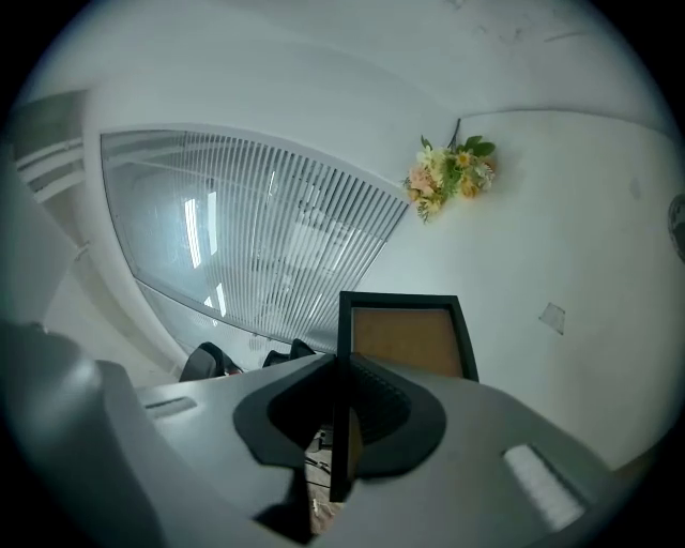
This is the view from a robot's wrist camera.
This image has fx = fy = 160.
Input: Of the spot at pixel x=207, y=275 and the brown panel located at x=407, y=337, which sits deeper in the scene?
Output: The spot at pixel x=207, y=275 is the farther one.
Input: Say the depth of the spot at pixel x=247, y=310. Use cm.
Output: 92.8 cm or so.
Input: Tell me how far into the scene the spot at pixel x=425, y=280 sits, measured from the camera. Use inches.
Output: The depth is 12.0 in.
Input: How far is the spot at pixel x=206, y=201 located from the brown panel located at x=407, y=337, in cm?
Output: I'd say 79.8 cm.
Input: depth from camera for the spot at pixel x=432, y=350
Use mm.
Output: Around 113 mm.
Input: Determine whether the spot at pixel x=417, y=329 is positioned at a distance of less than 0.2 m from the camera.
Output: yes
